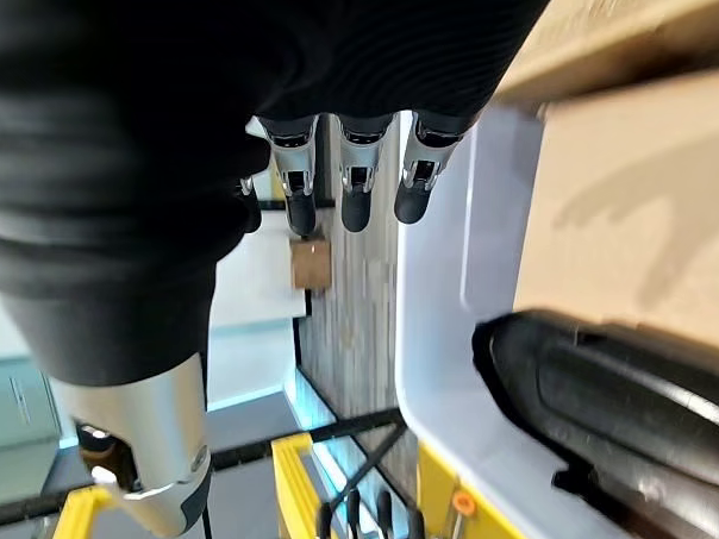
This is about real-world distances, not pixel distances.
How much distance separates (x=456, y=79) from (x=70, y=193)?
0.074 m

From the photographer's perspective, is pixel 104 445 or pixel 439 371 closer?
pixel 104 445

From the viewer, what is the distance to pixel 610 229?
342mm

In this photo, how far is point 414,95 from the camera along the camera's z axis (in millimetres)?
86

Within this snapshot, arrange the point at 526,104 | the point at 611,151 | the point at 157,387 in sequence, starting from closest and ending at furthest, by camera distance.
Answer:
the point at 157,387 → the point at 611,151 → the point at 526,104

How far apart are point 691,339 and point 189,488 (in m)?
0.360

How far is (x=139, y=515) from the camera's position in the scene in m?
0.074

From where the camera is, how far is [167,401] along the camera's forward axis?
0.066 metres

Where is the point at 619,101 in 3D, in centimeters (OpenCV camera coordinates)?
(21.0, -13.5, 32.3)

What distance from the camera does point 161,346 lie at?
0.062 m

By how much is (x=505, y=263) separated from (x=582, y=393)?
18.5cm

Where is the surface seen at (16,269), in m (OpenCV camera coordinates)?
(-0.047, 0.000, 0.050)

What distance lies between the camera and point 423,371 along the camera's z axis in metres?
0.517

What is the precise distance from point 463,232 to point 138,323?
0.458m

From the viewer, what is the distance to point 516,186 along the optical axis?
476mm

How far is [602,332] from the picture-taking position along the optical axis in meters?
0.342

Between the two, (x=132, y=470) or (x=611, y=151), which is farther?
(x=611, y=151)

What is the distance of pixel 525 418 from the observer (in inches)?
17.21

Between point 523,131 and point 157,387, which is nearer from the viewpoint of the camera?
point 157,387

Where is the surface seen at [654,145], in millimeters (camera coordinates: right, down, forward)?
(224, -94, 304)

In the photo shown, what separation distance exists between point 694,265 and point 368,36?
0.329 metres

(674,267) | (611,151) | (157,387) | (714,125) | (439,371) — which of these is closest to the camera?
(157,387)

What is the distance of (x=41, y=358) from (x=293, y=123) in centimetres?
9.2
